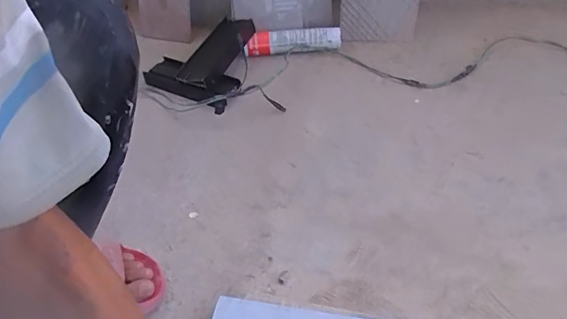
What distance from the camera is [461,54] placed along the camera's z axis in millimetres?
959

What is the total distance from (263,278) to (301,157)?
0.239 m

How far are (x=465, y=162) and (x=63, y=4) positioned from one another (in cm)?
64.4

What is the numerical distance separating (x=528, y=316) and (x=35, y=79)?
584 mm

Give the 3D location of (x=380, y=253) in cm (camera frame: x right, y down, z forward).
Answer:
(13.4, 13.0, 61.0)

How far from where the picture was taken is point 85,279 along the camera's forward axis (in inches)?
13.33

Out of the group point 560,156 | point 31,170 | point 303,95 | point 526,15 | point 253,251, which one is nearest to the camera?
point 31,170

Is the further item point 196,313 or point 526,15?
point 526,15

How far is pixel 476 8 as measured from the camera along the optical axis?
3.535 feet

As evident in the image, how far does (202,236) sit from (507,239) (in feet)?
1.443

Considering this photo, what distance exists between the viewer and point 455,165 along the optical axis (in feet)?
2.426

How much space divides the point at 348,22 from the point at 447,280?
0.660 meters

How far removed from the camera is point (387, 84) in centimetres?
91.0

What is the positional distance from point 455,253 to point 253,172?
33.4 centimetres

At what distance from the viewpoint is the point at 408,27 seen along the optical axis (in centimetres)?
102.3

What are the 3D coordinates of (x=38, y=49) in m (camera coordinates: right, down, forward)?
(-0.162, -0.072, 0.291)

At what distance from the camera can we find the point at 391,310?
55.2 cm

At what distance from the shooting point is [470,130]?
0.800 m

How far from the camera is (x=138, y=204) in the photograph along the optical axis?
70.0 cm

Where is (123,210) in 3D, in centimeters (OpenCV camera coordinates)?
(-24.9, 8.0, 68.7)

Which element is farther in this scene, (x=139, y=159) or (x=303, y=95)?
(x=303, y=95)

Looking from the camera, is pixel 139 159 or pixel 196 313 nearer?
pixel 196 313

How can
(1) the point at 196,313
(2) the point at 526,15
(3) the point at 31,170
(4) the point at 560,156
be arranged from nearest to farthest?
(3) the point at 31,170
(1) the point at 196,313
(4) the point at 560,156
(2) the point at 526,15
